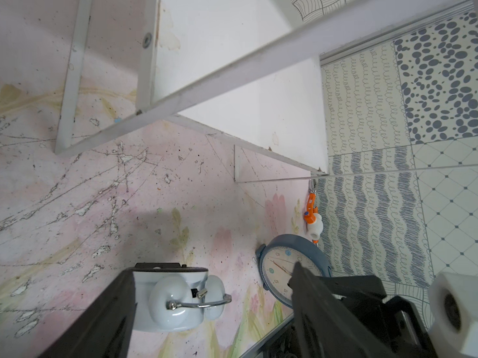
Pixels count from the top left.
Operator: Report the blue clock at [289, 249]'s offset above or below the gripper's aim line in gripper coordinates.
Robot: 22.2 cm down
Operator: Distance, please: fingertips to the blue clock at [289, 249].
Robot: Approximately 33.6 cm
